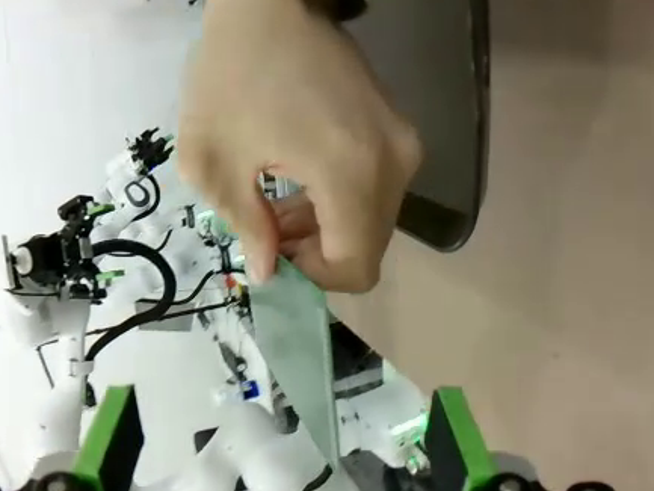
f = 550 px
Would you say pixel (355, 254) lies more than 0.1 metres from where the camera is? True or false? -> true
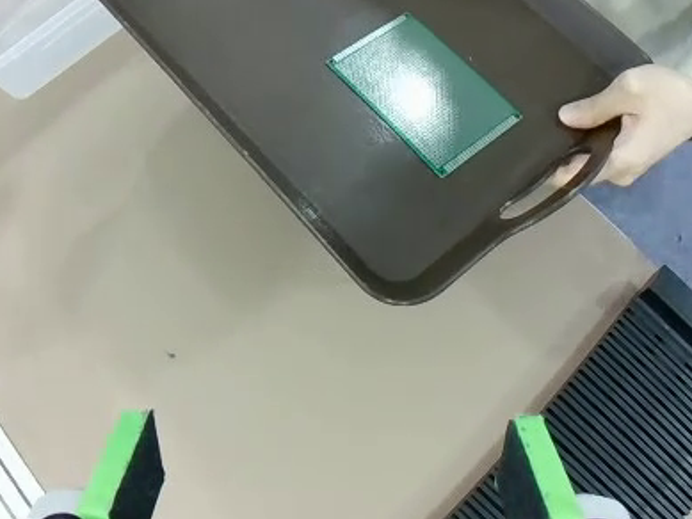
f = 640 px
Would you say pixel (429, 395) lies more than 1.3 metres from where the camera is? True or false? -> false
